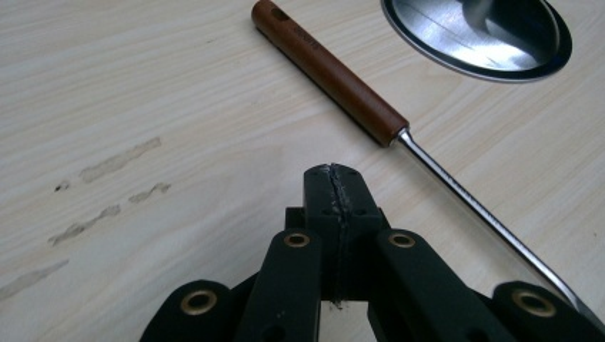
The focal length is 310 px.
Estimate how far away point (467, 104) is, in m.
0.19
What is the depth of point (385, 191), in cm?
15.9
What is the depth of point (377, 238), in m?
0.07
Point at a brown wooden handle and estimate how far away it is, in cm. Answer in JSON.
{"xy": [350, 91], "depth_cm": 17.1}
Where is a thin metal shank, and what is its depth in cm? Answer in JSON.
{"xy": [404, 137], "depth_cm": 16.6}
